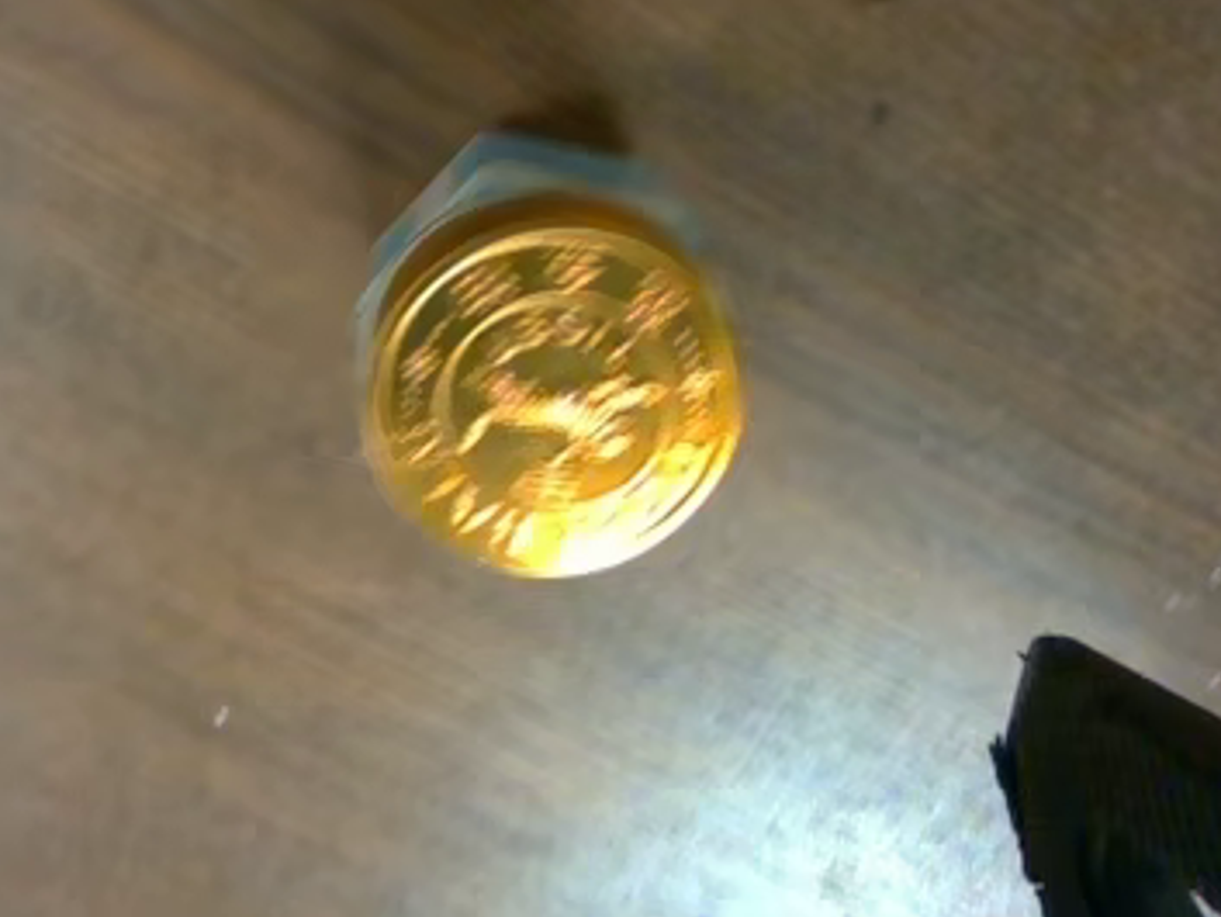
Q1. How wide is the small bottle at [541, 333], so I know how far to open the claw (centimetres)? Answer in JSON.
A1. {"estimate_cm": 3.7}

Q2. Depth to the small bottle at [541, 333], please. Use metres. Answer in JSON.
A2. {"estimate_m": 0.109}

